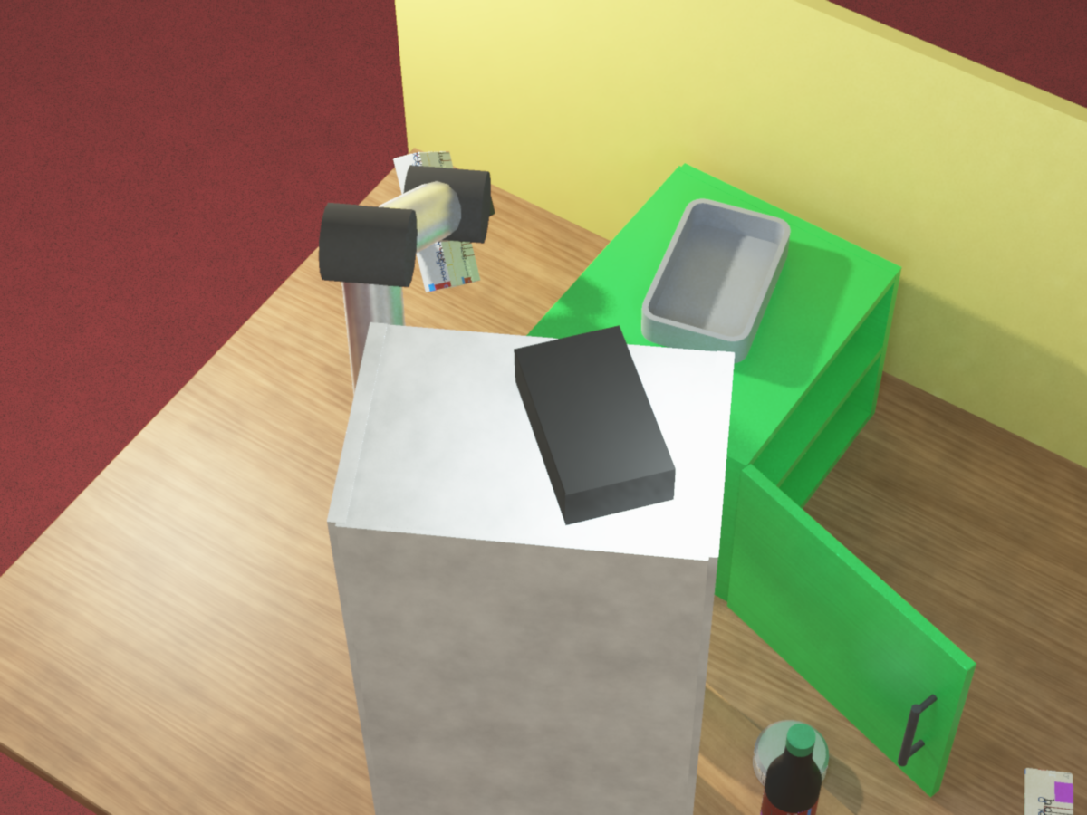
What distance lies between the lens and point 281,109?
411.4 cm

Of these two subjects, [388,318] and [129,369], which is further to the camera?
[129,369]

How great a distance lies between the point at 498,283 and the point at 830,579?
30.41 inches

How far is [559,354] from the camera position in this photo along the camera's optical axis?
1761 millimetres

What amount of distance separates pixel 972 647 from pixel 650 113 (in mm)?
779

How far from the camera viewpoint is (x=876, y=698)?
2.372m

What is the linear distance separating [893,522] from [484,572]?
1.014 meters

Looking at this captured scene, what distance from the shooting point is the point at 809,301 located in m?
2.478

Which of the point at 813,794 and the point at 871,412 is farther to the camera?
the point at 871,412

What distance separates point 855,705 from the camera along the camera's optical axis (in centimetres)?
242.4

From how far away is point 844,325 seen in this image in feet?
8.055

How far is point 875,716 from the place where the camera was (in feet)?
7.868

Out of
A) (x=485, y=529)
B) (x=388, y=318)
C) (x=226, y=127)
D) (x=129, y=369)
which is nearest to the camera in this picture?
(x=485, y=529)

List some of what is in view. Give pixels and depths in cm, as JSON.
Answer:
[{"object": "tray", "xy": [716, 279], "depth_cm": 249.7}]

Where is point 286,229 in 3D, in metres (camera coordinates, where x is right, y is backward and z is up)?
(-0.478, -3.920, 0.331)

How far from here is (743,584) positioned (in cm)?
248.7

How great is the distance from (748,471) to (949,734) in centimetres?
35.8

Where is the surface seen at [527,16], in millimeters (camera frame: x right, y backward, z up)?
(-20, -2692, 499)
